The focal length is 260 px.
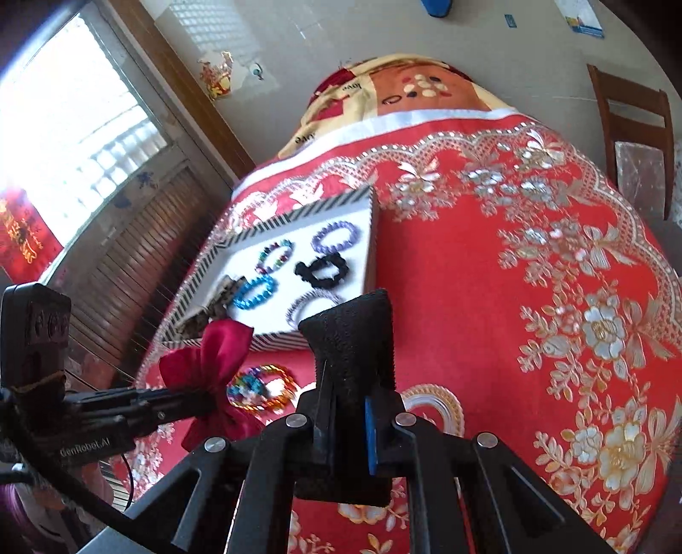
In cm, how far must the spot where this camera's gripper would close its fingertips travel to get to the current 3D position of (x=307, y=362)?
12.7

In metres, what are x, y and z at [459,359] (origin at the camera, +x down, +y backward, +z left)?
(0.044, -0.188, -0.090)

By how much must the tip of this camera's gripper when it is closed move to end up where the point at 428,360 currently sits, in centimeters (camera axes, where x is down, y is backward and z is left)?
(1.0, -7.0, -6.7)

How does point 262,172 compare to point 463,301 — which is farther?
point 262,172

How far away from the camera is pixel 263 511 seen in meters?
0.043

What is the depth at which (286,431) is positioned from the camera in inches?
2.82

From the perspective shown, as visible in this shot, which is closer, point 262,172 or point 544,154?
point 544,154

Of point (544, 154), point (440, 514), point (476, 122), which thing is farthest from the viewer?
point (476, 122)

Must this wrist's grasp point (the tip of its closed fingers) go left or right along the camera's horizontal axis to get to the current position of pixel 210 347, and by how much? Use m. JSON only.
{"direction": "left", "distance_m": 0.098}

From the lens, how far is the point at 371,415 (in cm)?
8.0

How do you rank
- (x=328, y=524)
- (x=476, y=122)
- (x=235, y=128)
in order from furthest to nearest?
1. (x=235, y=128)
2. (x=476, y=122)
3. (x=328, y=524)

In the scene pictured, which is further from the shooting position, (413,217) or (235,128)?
(235,128)

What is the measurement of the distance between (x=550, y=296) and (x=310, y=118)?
2.217 ft

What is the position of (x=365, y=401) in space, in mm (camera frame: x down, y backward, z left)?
(36, -90, -8)

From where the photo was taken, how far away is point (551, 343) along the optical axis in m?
0.156

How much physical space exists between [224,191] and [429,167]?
2.427 ft

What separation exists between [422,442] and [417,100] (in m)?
0.593

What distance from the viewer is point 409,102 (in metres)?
0.419

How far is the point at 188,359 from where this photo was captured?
16.2 centimetres

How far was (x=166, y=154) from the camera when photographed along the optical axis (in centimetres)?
58.5

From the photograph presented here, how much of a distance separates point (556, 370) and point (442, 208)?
0.776 ft

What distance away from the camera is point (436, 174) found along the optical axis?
1.176 feet

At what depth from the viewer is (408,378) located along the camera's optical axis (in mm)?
198

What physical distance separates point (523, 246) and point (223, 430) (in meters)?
0.309

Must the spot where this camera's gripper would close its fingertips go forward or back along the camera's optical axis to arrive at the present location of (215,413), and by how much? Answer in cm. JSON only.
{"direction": "forward", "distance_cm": 2.5}

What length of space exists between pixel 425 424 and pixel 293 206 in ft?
1.583

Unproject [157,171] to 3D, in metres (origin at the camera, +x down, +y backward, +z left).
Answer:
(-0.389, -0.562, 0.552)
